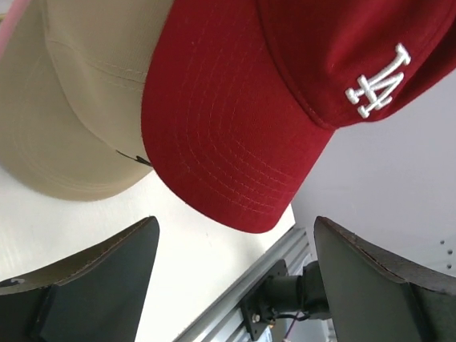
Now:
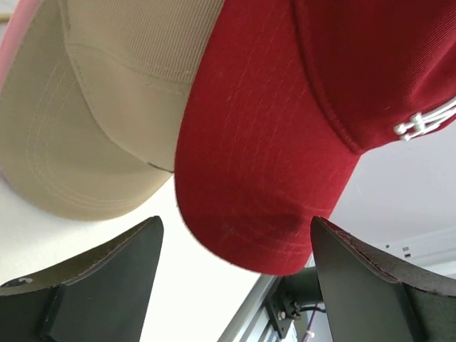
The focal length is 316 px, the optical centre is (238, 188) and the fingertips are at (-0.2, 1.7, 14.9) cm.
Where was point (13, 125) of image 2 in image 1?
out of view
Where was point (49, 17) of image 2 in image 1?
[32, 18]
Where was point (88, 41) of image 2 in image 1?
[61, 39]
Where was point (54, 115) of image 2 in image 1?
[37, 101]
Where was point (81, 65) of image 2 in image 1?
[58, 59]
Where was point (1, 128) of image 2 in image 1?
out of view
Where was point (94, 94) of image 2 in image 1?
[68, 84]
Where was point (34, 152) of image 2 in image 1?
[19, 132]
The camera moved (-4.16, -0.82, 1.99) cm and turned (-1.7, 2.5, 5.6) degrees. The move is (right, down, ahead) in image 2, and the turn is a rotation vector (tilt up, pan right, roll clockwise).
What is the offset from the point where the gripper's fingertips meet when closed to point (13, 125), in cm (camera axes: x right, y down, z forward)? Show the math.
Same point in image 1: out of view, so can't triangulate
Depth ≈ 17.2 cm
Right of the camera ≈ -12.5 cm
Down from the camera ≈ -3.5 cm
Offset = (right, down, depth) - fingertips = (-12.5, -3.5, 17.2) - (-0.2, 1.7, 14.9) = (-12.3, -5.2, 2.3) cm
Between the fingers? no
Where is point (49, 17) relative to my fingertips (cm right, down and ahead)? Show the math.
Same point in image 1: (32, 18)
Lens distortion: small
Without the rotation = (32, 18) rotated by (1.7, -2.5, -5.6) degrees = (-9, 23)
Shift in x = -9 - 49 = -58 px
Pixels from centre = -9 - 238 = -247 px
Depth = (focal length * move right - pixels from centre * move ahead) / shift = (316 * (-4.16) - (-247) * 1.99) / (-58) = (-1314.56 - (-491.53)) / (-58) = -823.03 / (-58) = 14.2 cm
Right of the camera ≈ -8.7 cm
Down from the camera ≈ -7.9 cm
Offset = (right, down, depth) - fingertips = (-8.7, -7.9, 14.2) - (-0.2, 1.7, 14.9) = (-8.5, -9.6, -0.7) cm
Between the fingers? no
